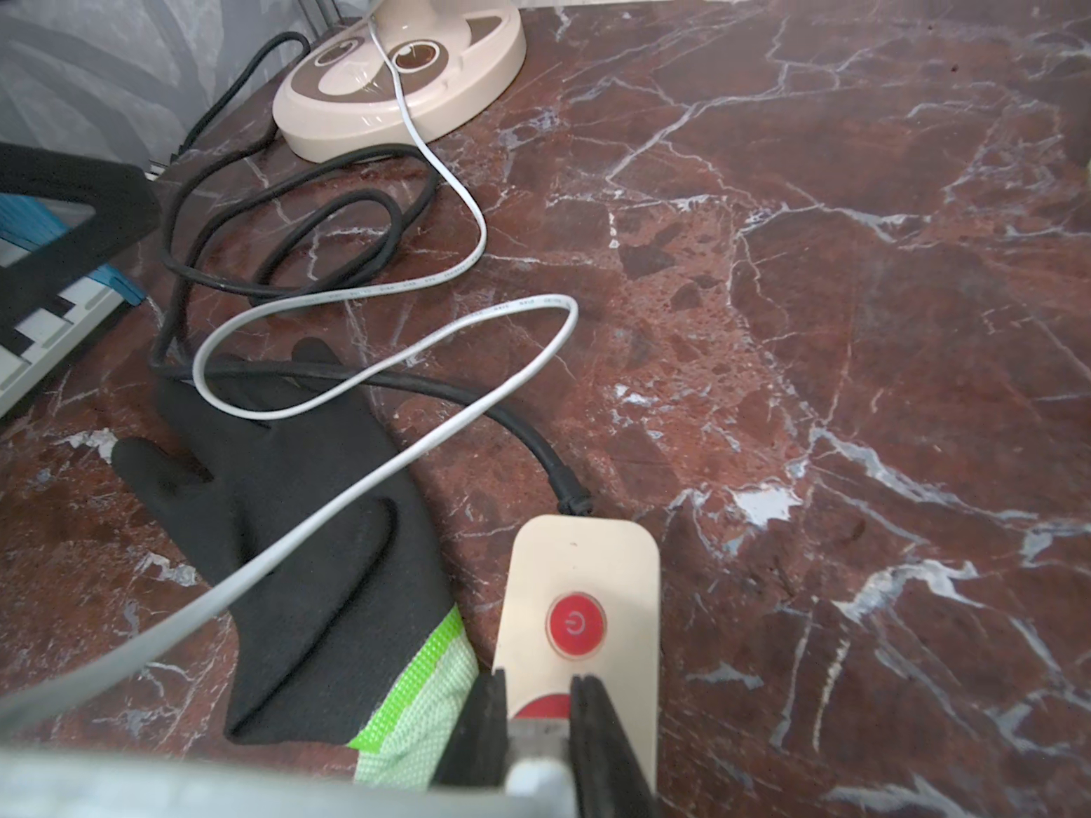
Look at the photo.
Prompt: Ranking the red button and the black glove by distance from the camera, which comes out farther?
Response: The black glove

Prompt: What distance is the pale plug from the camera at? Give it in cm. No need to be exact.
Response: 8 centimetres

